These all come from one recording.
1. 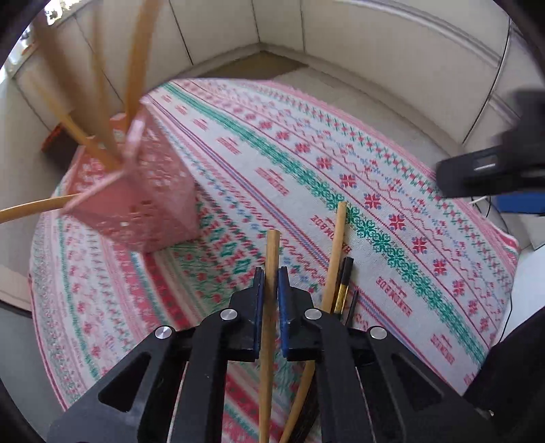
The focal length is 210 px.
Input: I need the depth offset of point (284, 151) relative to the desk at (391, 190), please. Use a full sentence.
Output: The difference in camera distance, point (284, 151) minus the desk at (391, 190), is 3.3 cm.
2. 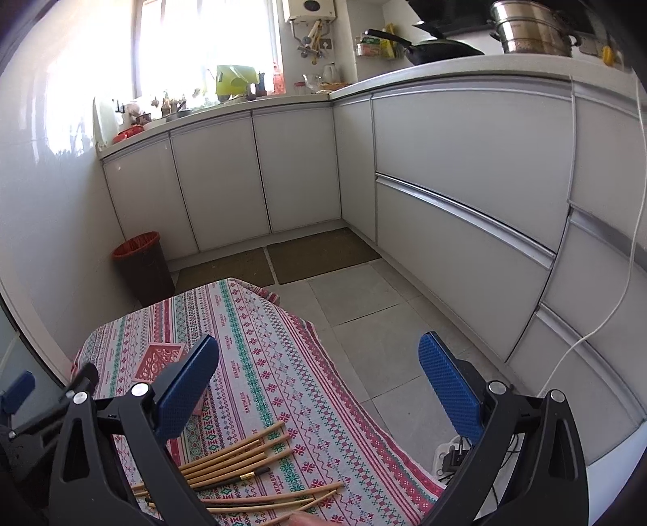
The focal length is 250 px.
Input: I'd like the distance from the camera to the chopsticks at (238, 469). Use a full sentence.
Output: The distance from the camera to the chopsticks at (238, 469) is 22.9 cm.
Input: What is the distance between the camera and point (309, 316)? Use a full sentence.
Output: The depth at point (309, 316) is 86.4 cm.
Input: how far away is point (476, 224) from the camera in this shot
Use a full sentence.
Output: The distance between the lens and point (476, 224) is 50.2 cm.
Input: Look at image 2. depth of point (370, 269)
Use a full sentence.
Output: The camera sees point (370, 269) at a depth of 106.1 cm.
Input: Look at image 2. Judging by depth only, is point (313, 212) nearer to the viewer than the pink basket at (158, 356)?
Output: Nope
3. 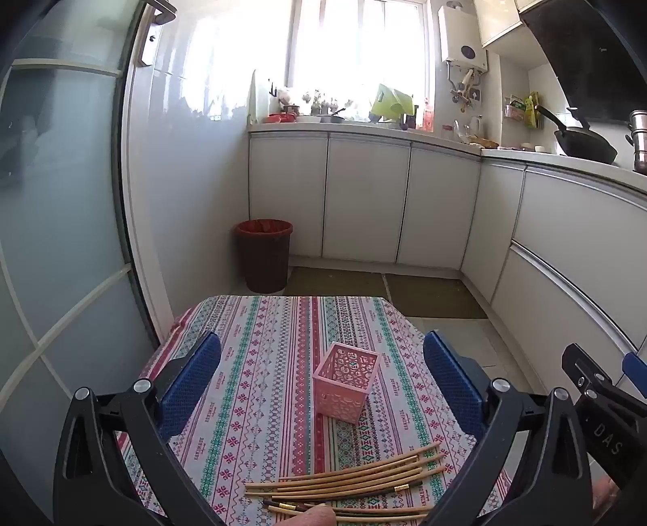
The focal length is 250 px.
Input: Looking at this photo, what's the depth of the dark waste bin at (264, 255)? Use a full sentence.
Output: From the viewpoint of this photo, the dark waste bin at (264, 255) is 104.1 cm away.
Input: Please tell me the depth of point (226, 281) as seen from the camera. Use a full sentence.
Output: In camera coordinates, point (226, 281) has a depth of 104.2 cm.
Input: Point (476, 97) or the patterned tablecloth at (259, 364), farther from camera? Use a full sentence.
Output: Of point (476, 97) and the patterned tablecloth at (259, 364), the camera is farther from point (476, 97).
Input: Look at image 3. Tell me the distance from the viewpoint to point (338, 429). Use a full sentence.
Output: The range from the camera to point (338, 429) is 31.2 cm.
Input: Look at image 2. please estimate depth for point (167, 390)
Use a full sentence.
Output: The range from the camera to point (167, 390) is 6.4 cm.
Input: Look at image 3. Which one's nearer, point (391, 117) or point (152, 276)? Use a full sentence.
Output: Of point (152, 276) and point (391, 117), the one nearer the lens is point (152, 276).
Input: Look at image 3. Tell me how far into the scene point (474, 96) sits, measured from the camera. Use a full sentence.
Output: From the look of it, point (474, 96) is 124.4 cm from the camera.
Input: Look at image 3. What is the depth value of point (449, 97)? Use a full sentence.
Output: Relative to the camera, point (449, 97) sits at a depth of 130.4 cm.
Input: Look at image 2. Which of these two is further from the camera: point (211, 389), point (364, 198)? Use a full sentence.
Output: Comparing point (211, 389) with point (364, 198), the object at greater depth is point (364, 198).
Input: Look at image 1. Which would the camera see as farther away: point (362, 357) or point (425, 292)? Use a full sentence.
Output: Of the two, point (362, 357) and point (425, 292), the farther is point (425, 292).
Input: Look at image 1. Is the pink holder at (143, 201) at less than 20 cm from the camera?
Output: Yep
